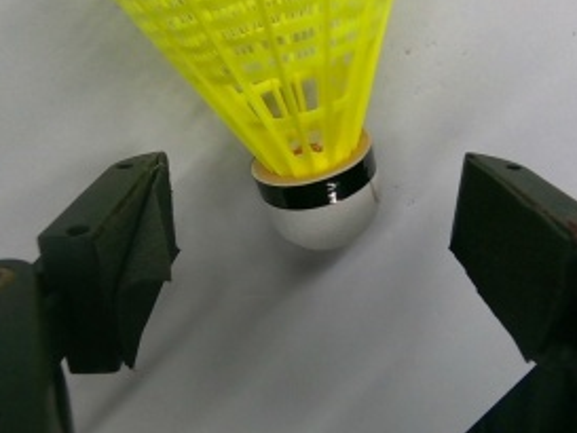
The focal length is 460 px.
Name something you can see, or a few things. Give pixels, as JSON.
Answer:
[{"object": "yellow skirt", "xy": [290, 55]}]

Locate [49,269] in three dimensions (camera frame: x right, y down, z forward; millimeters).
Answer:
(-37, 8, 71)

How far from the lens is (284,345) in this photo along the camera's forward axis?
0.164 m

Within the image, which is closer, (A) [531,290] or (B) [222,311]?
(A) [531,290]

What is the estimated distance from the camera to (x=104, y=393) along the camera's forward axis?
151 mm

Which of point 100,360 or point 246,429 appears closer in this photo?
point 100,360

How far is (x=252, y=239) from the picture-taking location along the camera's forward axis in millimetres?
156

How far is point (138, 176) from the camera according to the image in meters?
0.094

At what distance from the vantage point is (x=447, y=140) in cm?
16.5

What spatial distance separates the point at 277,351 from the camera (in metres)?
0.164

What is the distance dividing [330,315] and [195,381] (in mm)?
52

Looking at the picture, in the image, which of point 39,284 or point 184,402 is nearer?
point 39,284

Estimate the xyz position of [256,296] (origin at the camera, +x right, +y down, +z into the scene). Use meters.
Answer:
(-0.011, 0.028, 0.159)

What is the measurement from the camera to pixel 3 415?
1.94 inches

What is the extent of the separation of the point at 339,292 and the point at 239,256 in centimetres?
3.9

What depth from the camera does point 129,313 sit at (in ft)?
0.273
